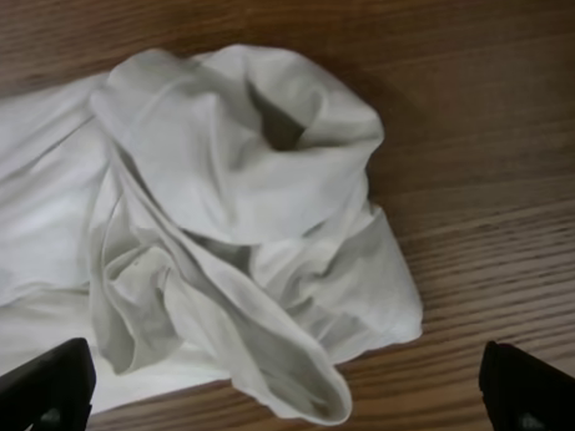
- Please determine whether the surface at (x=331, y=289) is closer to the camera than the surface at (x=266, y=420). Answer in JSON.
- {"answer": true}
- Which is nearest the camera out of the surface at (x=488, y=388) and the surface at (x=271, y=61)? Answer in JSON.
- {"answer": "surface at (x=488, y=388)"}
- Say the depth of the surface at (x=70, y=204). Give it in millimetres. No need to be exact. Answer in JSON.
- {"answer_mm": 202}
